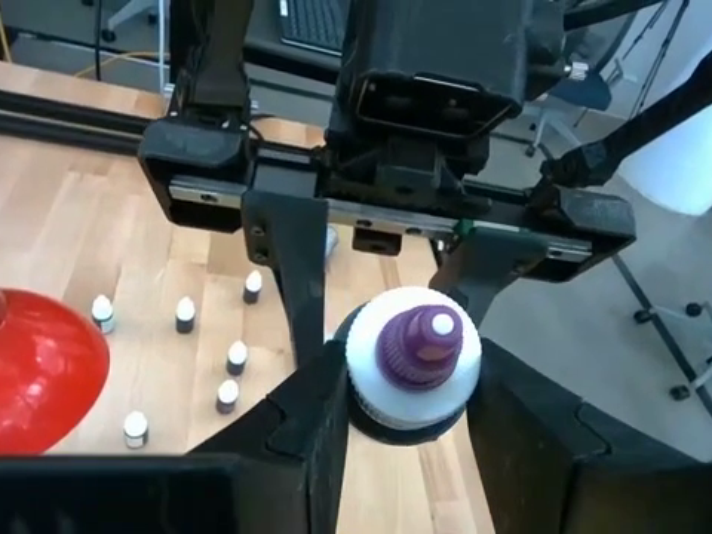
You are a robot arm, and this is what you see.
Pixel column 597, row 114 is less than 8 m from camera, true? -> Yes.
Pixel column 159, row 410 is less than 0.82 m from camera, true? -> Yes.
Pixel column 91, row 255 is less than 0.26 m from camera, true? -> No.
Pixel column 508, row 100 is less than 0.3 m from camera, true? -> Yes.
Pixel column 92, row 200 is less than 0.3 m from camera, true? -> No.
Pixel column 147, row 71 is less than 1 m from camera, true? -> No.
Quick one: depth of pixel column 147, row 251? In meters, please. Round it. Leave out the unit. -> 0.58
